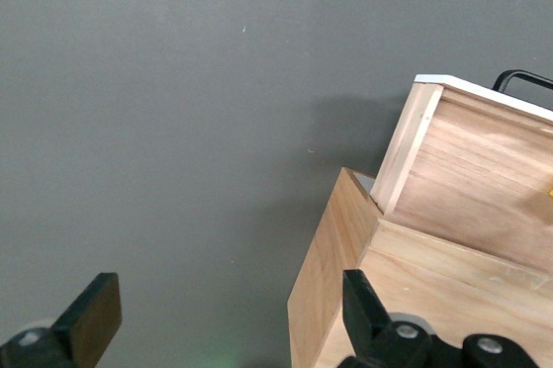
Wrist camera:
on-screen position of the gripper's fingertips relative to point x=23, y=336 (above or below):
above
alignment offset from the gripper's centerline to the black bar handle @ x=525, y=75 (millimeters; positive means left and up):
(-301, 122)
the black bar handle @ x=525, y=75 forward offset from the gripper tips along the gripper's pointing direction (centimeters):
26.0
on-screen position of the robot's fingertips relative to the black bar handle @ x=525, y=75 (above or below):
below
